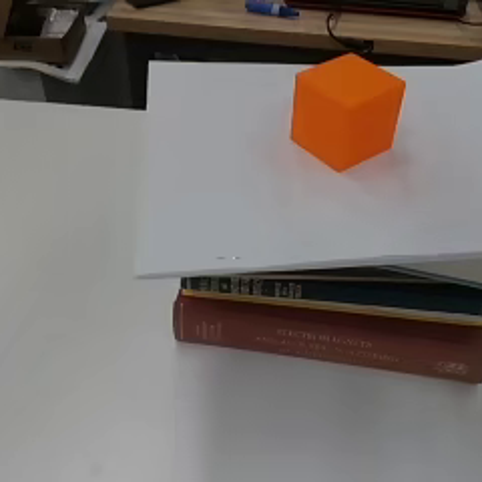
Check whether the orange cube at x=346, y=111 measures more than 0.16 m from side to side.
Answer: Nope.
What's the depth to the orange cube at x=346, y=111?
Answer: Around 36.8 cm.
